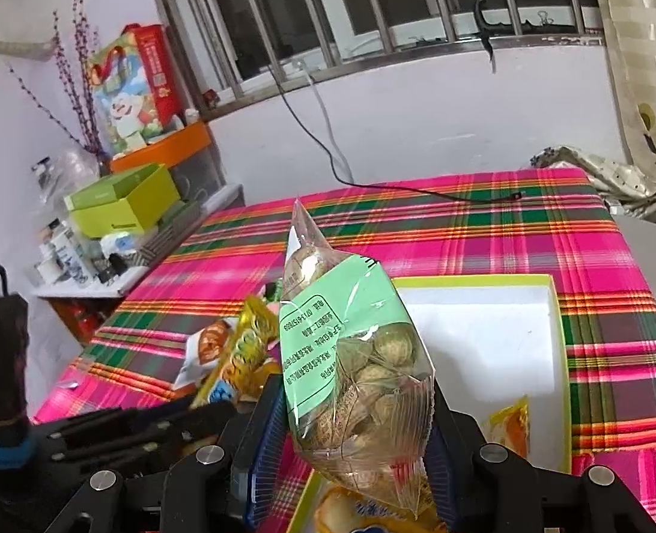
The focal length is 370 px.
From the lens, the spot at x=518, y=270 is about 34.8 cm away.
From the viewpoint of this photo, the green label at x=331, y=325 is 12.3 cm away.
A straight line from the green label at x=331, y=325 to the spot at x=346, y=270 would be 2.0 cm long.
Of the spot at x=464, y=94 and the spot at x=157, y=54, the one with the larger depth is the spot at x=157, y=54.
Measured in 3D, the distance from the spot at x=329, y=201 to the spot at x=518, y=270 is 38.2 cm.
